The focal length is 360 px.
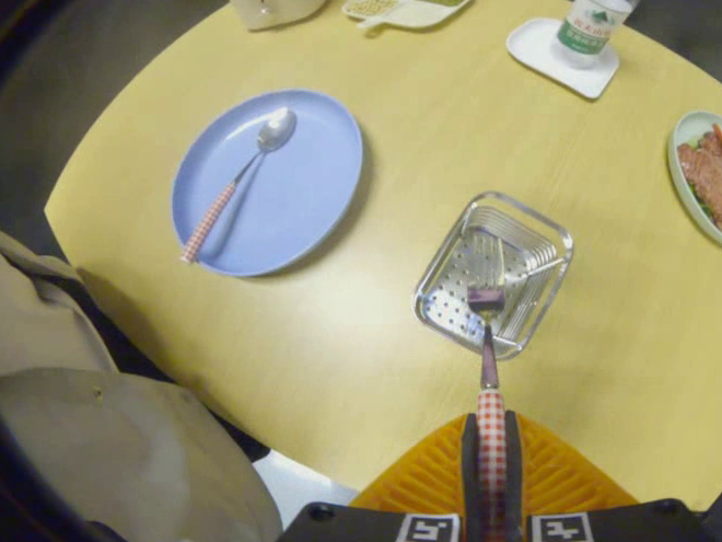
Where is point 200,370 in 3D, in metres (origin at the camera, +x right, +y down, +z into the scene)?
(-0.186, 0.116, 0.351)

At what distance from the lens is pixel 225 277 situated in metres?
0.359

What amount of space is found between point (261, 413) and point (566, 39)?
0.553 meters

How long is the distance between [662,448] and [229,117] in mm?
616

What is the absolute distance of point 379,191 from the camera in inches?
13.25

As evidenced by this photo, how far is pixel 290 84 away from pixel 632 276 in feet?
1.524

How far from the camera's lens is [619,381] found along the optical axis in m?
0.251

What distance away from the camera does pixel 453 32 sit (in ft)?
1.188

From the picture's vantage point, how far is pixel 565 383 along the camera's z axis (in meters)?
0.265

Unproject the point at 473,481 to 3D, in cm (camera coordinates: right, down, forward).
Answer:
(2.7, 7.3, 8.7)

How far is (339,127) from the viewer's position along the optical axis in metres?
0.340

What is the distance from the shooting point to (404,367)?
11.89 inches

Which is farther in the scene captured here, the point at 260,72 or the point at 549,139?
the point at 260,72

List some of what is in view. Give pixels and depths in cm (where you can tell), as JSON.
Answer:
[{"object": "yellow table", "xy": [444, 142], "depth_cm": 33.2}, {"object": "wire cutlery holder", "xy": [543, 246]}, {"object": "spoon", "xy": [277, 131], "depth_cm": 35.8}, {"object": "blue plate", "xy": [313, 186], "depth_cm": 34.4}, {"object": "fork", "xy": [488, 367]}]

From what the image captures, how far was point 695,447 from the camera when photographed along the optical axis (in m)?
0.209

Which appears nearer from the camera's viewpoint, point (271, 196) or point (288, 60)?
point (271, 196)

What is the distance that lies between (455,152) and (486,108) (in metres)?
0.074
